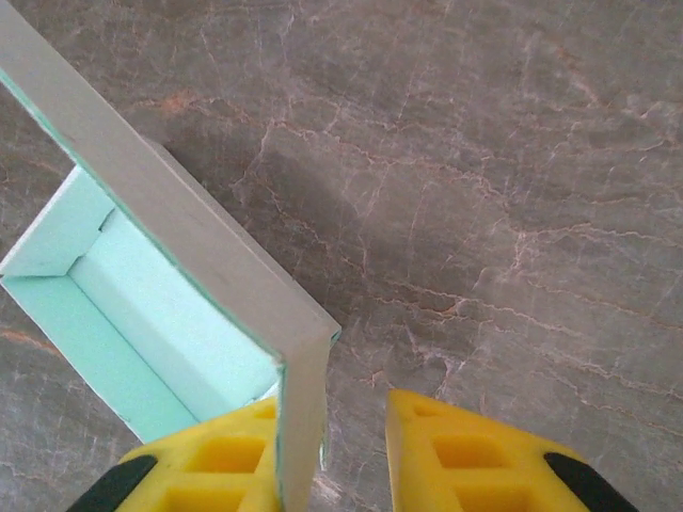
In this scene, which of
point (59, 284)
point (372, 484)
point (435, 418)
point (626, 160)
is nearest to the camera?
point (435, 418)

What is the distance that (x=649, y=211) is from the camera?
0.644ft

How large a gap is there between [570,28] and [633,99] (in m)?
0.046

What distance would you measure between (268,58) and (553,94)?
0.151m

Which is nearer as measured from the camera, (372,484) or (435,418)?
(435,418)

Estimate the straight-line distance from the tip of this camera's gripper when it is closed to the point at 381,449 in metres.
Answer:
0.147

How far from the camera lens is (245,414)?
7.8cm

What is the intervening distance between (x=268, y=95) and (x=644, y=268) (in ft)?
0.692

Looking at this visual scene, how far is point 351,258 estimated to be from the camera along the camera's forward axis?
223mm

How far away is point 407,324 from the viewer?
8.59 inches

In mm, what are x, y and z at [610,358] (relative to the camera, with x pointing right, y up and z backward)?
(128, -51, -200)

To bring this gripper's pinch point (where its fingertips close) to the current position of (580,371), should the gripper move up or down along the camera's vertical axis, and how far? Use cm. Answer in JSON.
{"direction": "down", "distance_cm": 2.3}

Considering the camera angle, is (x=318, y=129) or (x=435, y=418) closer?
(x=435, y=418)

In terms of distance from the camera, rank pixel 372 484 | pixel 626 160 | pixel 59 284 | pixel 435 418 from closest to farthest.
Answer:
pixel 435 418
pixel 626 160
pixel 372 484
pixel 59 284

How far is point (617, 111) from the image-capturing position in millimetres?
198

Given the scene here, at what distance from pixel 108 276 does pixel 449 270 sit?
199 millimetres

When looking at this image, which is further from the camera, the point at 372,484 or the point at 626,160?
the point at 372,484

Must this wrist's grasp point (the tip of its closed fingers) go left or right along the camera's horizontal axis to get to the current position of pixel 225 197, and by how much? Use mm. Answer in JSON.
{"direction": "left", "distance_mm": 69}

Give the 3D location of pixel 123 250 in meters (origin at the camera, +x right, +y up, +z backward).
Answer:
(-0.132, 0.001, -0.247)

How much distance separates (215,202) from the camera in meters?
0.236

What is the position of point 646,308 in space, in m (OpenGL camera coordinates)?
(0.143, -0.027, -0.197)

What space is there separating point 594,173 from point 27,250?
0.291 m

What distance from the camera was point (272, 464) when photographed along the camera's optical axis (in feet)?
0.204

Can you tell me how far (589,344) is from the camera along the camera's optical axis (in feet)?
0.662

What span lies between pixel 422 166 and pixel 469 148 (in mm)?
25

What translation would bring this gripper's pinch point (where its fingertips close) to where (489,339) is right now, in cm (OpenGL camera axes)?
(7.2, -0.9, -11.7)

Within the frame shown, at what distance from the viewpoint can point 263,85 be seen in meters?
0.232
